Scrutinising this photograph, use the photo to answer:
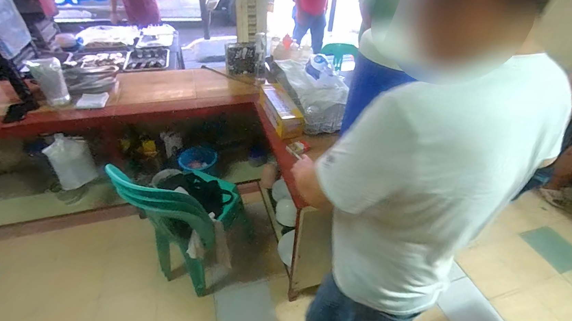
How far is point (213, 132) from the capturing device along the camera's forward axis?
7.189ft

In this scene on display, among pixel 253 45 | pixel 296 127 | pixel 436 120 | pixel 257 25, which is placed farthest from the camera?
pixel 257 25

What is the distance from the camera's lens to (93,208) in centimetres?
194.5

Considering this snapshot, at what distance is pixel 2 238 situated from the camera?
5.956 feet

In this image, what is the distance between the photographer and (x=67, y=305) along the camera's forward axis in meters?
1.628

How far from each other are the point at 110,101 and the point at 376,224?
4.939 ft

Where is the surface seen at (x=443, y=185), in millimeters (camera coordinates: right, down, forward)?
(260, 40, 455)

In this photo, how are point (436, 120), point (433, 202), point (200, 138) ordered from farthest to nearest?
point (200, 138), point (433, 202), point (436, 120)

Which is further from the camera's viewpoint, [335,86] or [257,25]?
[257,25]

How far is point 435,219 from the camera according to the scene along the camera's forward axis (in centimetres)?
50.3

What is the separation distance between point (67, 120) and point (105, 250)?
85.7 cm

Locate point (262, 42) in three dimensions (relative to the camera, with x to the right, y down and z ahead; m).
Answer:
(-0.143, -0.717, 1.646)

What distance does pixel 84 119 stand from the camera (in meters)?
1.562

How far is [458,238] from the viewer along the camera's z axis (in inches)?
21.52

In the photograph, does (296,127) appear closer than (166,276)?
Yes

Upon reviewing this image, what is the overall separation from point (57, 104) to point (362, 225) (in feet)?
5.249

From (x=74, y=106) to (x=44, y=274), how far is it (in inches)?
44.54

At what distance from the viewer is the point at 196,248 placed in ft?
4.111

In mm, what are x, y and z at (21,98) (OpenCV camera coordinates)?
(-1501, -354, 1538)

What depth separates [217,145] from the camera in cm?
219.9

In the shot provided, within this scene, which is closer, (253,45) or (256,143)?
(253,45)

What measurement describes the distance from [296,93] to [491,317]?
5.619 feet

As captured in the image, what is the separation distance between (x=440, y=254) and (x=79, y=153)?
188.2 centimetres
